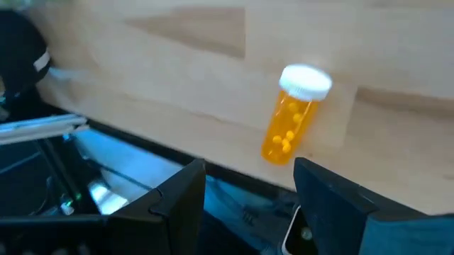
The cap near (24, 54), left or right of the fingertips, and how much, in cm? Answer: Roughly 23 centimetres to the left for the cap near (24, 54).
Check the distance from my fingertips to the pale yellow medicine bottle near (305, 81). In cm, please. Answer: roughly 5 centimetres
Compute the distance along the gripper's forward axis from the finger tips to the cap near (24, 54). In cm, please. Answer: 16 centimetres or so.
